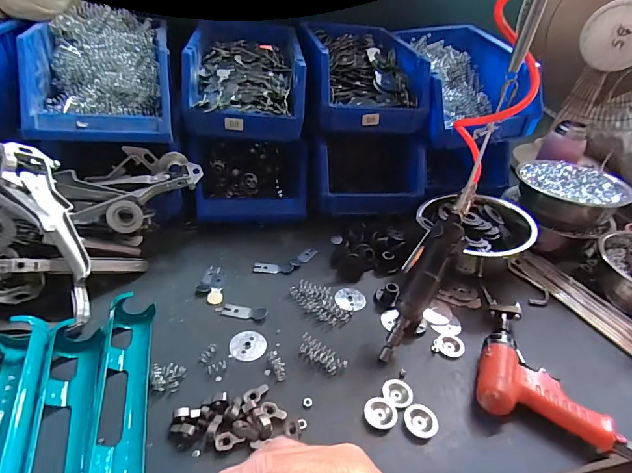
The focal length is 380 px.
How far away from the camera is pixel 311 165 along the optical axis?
0.719 metres

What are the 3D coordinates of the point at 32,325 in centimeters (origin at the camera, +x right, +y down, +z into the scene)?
(-32.2, 10.2, 43.4)

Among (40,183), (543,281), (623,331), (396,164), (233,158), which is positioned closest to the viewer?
(40,183)

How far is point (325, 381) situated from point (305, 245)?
0.268 meters

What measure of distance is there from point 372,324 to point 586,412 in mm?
259

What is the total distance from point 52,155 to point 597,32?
1.042 metres

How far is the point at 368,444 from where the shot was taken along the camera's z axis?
1.341 ft

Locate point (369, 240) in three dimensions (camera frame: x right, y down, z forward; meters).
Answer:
(0.093, 0.006, 0.663)

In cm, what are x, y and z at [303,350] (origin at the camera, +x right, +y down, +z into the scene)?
(-1.6, 14.6, 48.9)

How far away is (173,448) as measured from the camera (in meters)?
0.390

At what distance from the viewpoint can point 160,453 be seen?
38.4 cm

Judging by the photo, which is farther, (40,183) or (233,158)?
(233,158)

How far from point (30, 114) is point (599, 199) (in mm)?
891

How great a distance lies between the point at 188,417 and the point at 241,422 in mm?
56

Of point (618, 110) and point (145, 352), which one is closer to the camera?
point (145, 352)

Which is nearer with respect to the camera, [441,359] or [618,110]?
[441,359]

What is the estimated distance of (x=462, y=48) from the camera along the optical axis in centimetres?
87.1

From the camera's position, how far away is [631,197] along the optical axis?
25.29 inches

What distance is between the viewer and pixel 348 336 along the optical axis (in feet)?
1.718

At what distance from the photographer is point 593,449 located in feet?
1.397

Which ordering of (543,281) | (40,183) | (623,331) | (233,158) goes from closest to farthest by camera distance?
(40,183)
(623,331)
(543,281)
(233,158)

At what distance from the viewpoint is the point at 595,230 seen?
2.277 ft

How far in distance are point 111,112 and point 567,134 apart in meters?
0.861
